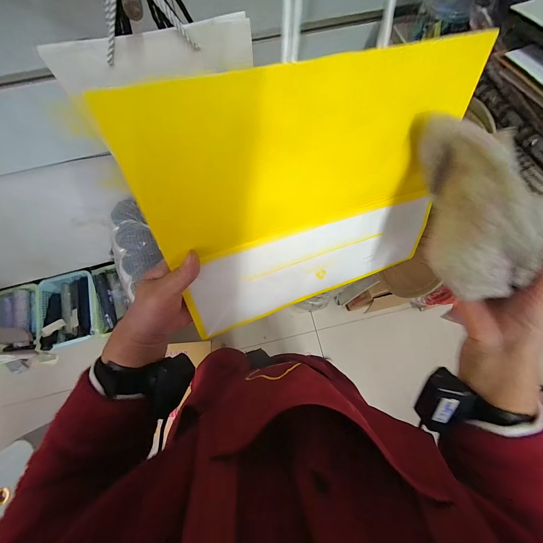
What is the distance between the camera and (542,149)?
375 millimetres

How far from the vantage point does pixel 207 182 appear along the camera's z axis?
0.656 feet

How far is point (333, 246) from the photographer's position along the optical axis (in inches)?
12.09

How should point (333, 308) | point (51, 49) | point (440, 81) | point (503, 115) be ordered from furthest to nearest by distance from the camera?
point (333, 308), point (503, 115), point (51, 49), point (440, 81)

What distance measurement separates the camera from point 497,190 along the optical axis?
0.672 ft

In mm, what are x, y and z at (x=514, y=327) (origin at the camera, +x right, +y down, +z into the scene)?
(224, 51, 236)

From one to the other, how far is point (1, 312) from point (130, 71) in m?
1.529

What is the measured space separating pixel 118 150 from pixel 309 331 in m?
1.259

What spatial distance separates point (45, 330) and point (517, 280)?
1.610 meters

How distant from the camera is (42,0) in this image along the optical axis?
42.8cm

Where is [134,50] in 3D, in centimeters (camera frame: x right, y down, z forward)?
(-14.5, -23.3, 27.1)

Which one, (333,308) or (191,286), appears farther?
(333,308)

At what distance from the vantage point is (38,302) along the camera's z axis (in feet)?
4.121

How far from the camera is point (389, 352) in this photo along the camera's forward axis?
4.397 feet

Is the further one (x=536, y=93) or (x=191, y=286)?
(x=536, y=93)

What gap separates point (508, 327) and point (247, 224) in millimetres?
262

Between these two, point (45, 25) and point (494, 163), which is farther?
point (45, 25)

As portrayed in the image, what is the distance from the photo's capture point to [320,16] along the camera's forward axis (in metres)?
0.550

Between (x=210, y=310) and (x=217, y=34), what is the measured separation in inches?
11.96

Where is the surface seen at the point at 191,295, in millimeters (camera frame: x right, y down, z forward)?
(-81, 24, 261)

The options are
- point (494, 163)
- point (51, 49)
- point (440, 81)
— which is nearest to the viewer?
point (494, 163)

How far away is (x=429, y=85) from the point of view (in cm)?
23.0

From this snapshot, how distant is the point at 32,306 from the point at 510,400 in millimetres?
1714
